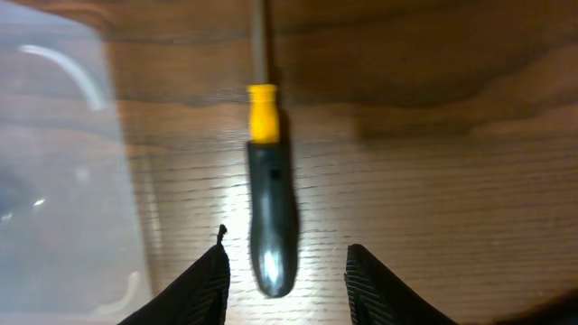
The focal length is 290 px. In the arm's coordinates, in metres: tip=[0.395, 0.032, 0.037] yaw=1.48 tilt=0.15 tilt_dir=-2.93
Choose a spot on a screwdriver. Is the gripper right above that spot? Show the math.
Screwdriver: pixel (274, 219)
Spot straight below the gripper: (290, 216)
Error right in the image ≈ -0.007 m
Error up in the image ≈ -0.001 m
Image right, in the arm's axes = (cos(yaw), sin(yaw)) = (cos(1.48), sin(1.48)) = (0.091, 0.996)
Image up, in the arm's axes = (-sin(yaw), cos(yaw)) = (-0.996, 0.091)
Move = error right · image right + error up · image up = -0.007 · (0.091, 0.996) + (-0.001) · (-0.996, 0.091) = (0.000, -0.007) m
New position = tip + move = (0.395, 0.032) + (0.000, -0.007) = (0.395, 0.025) m
Distance to move = √(0.000² + (-0.007)²) = 0.007 m
Lined up (within 0.02 m)? 0.007 < 0.02, so yes
